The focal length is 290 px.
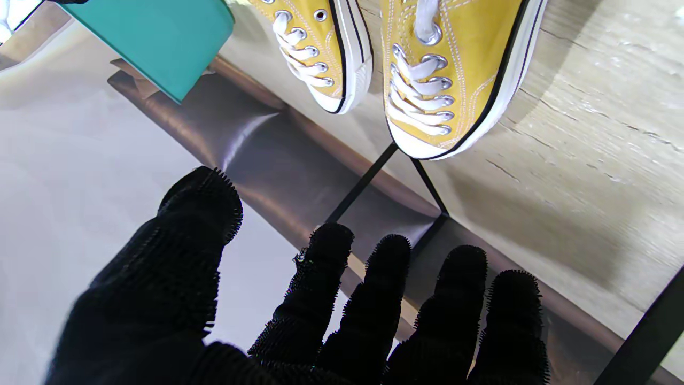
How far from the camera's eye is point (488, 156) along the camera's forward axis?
272mm

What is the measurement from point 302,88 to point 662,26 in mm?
437

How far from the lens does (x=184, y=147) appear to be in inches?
25.60

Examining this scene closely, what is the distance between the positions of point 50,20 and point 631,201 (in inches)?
47.90

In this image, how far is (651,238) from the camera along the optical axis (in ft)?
0.693

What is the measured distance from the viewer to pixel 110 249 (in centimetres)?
59.7

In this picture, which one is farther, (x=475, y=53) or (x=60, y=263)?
(x=60, y=263)

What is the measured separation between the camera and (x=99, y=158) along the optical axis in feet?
2.157

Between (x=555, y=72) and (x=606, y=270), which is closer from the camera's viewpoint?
(x=555, y=72)

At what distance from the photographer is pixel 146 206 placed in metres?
0.620

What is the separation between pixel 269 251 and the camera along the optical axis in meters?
0.574

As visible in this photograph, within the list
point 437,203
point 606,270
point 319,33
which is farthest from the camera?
point 437,203

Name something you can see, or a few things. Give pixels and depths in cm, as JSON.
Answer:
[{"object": "teal basket", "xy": [154, 37], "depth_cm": 37.1}]

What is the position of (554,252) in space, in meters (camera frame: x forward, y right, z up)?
(0.333, 0.253, -0.055)

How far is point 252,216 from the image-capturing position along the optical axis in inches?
23.46

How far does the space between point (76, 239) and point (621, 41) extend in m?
0.839

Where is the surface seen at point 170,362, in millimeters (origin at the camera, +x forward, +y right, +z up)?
(48, -27, -26)

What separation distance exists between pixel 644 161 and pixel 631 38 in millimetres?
81
